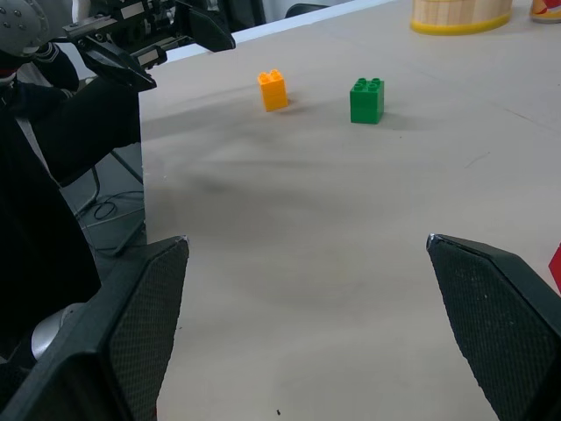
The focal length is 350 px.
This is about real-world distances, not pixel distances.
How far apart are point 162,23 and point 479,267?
30.9 centimetres

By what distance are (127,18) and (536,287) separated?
318mm

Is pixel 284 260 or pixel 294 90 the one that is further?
pixel 294 90

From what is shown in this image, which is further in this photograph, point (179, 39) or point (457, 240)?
point (179, 39)

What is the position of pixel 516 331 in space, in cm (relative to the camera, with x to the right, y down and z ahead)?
(4.6, 2.3, 6.6)

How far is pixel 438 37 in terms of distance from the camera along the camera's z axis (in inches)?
22.18

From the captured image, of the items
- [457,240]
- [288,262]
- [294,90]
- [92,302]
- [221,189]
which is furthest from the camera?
[294,90]

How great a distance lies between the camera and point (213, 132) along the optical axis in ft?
1.384

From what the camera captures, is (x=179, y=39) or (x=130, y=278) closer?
(x=130, y=278)

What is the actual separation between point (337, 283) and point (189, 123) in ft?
1.057

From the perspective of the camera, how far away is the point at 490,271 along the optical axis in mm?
74

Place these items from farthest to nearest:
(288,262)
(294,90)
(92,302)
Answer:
(294,90)
(288,262)
(92,302)

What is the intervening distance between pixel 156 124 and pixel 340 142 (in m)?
0.262

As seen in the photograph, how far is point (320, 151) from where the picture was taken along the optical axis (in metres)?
0.346

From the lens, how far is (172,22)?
0.959ft

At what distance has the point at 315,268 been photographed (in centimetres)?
23.3

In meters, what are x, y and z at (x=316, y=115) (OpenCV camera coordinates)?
(0.045, -0.111, 0.407)

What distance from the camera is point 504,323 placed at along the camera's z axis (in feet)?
0.227

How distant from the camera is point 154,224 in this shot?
307 millimetres

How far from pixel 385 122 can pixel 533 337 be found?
1.102ft

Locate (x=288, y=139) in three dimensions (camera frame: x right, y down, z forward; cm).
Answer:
(1.3, -7.7, 37.6)

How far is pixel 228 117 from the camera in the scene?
0.445 m

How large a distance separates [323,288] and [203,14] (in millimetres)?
235
